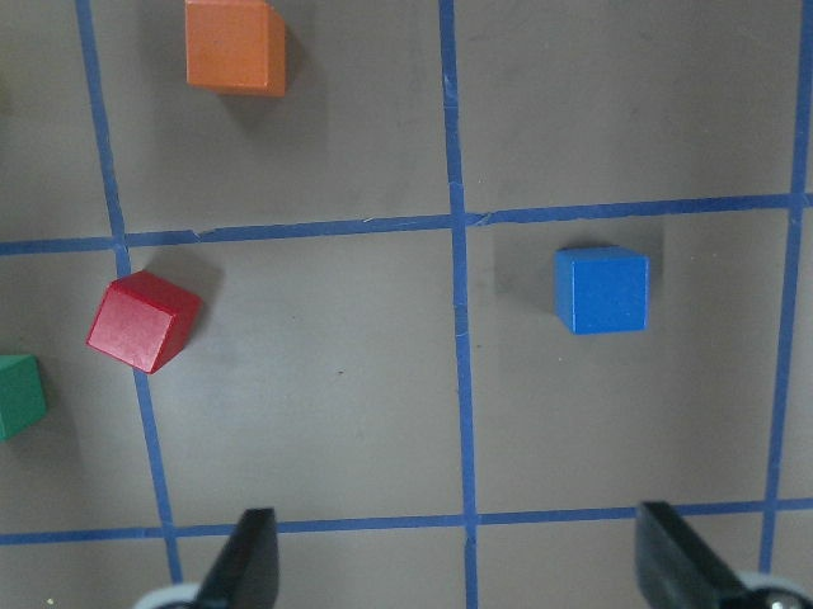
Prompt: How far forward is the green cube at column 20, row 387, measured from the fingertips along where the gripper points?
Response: About 26.9 cm along the axis.

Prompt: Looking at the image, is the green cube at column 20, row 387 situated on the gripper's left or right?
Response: Left, as far as I can tell.

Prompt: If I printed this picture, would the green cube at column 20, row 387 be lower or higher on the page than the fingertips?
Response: In the picture, the green cube at column 20, row 387 appears higher than the fingertips.

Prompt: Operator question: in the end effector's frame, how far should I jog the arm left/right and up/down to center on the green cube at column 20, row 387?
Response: Move the gripper 29.8 cm left and 2.8 cm down.

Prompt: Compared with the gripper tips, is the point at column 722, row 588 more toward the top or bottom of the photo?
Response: The point at column 722, row 588 is closer to the bottom edge than the gripper tips.

